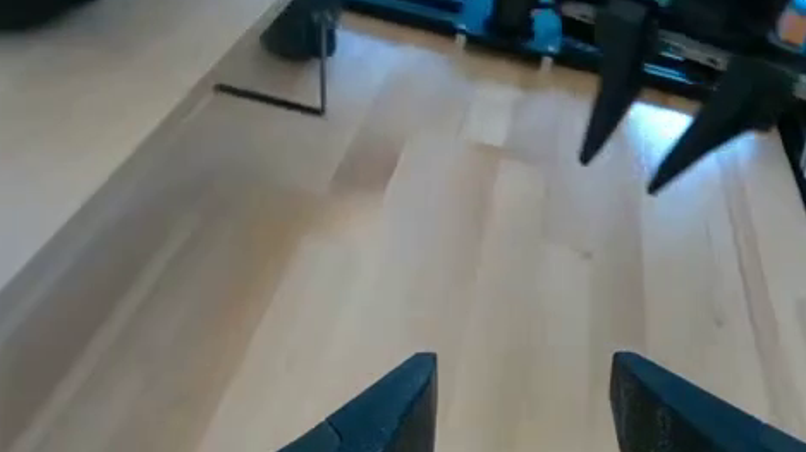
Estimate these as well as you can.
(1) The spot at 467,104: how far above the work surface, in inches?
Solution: Its height is 0.0 inches.
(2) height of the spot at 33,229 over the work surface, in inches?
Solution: Its height is 5.8 inches.
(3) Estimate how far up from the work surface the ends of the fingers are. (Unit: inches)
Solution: I'd estimate 9.6 inches.
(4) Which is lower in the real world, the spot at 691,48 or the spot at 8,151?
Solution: It's the spot at 8,151.
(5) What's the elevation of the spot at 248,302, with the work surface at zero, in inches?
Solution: It's 0.0 inches up.
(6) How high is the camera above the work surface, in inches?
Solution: The camera is at 13.3 inches.
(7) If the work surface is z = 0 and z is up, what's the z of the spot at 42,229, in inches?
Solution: It's 5.8 inches up.
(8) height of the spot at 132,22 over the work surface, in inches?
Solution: It's 5.8 inches up.
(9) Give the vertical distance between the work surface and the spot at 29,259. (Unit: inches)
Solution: Its height is 5.8 inches.
